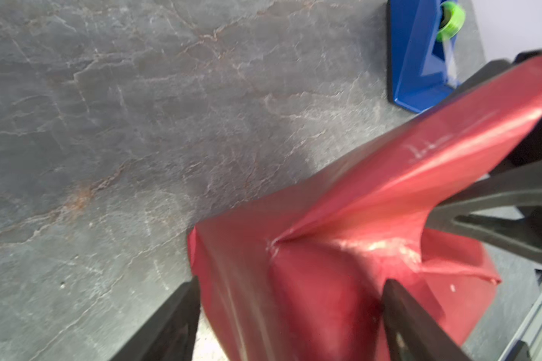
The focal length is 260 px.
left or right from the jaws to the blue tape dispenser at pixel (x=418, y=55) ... Right
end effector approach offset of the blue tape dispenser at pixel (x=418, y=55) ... 10.5 in
